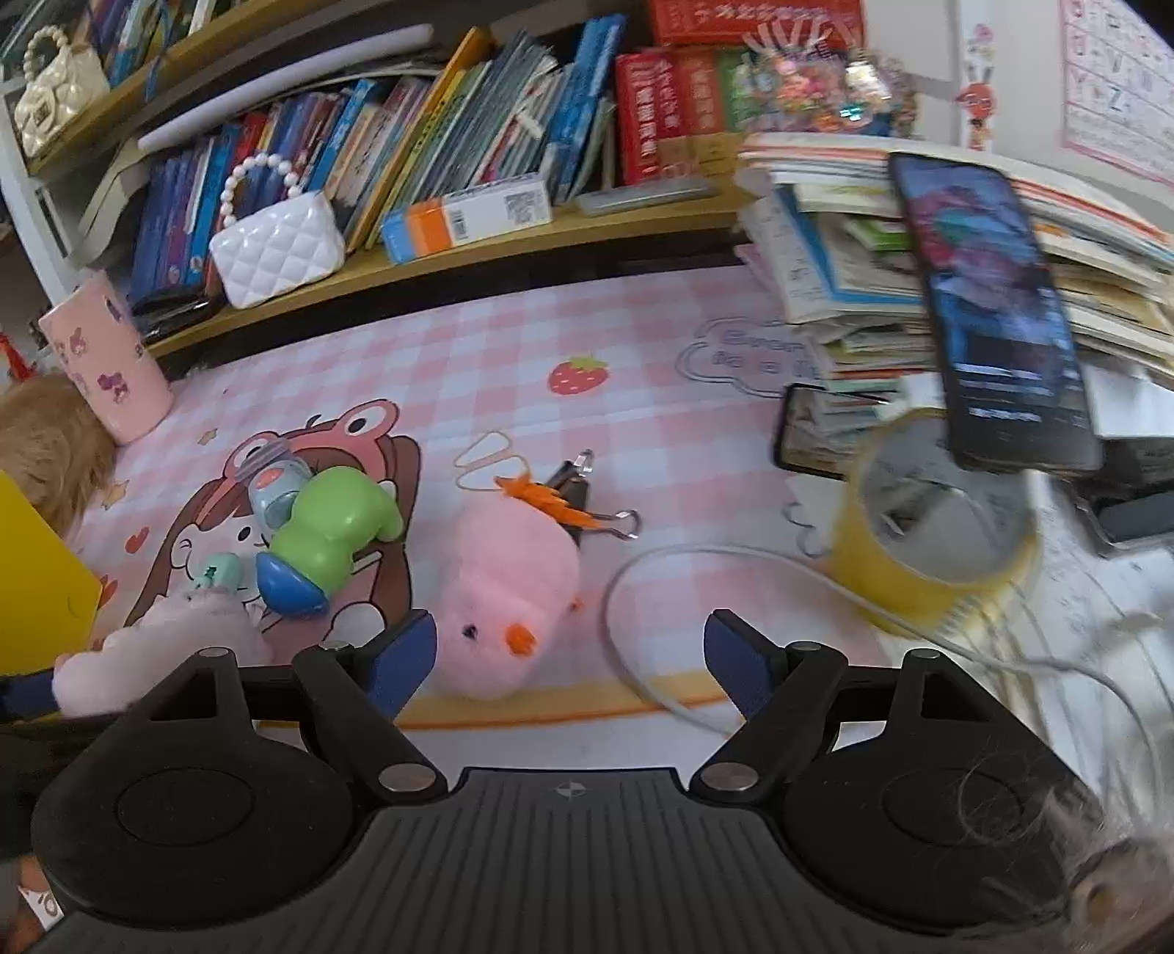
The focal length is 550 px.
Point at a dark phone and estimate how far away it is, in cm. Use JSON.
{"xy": [991, 308], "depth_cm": 16.2}
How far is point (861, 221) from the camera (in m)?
0.21
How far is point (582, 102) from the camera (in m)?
0.40
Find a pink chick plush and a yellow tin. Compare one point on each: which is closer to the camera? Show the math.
Pink chick plush: pixel (507, 588), depth ~ 17.7 cm
Yellow tin: pixel (932, 543), depth ~ 19.8 cm
Depths: 17.7 < 19.8
Answer: pink chick plush
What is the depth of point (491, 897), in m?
0.04
